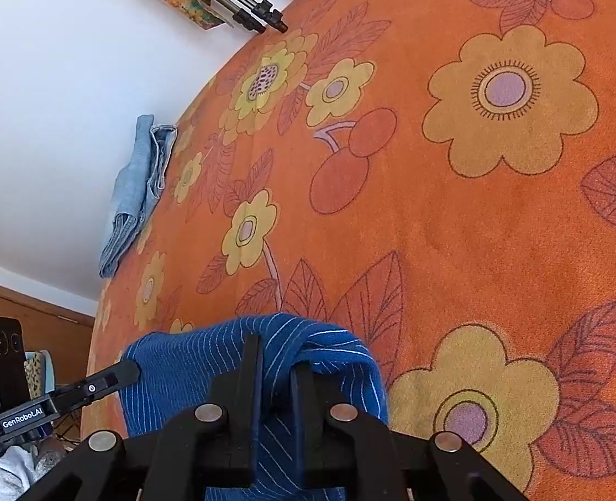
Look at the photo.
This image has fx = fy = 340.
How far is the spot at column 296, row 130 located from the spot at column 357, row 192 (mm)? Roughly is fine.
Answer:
About 103 mm.
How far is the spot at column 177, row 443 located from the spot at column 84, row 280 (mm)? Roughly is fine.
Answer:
About 1738 mm.
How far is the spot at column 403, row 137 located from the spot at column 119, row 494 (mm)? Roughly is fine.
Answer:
About 202 mm.
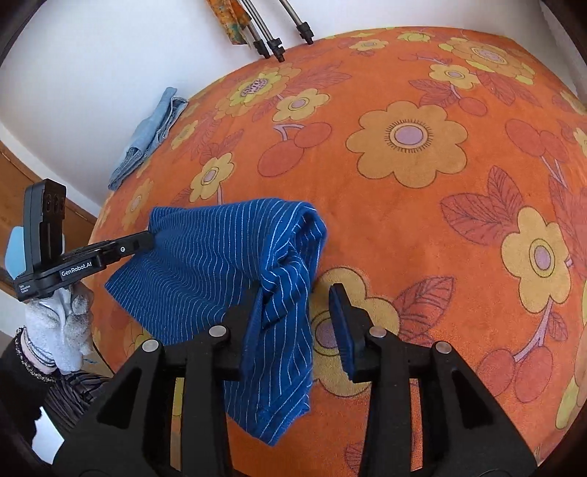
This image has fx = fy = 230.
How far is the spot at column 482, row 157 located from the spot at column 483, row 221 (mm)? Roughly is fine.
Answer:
About 58 mm.
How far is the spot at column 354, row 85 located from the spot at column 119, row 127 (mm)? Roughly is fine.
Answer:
About 883 mm.
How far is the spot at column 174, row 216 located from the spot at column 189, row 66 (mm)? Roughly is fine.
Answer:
About 510 mm.
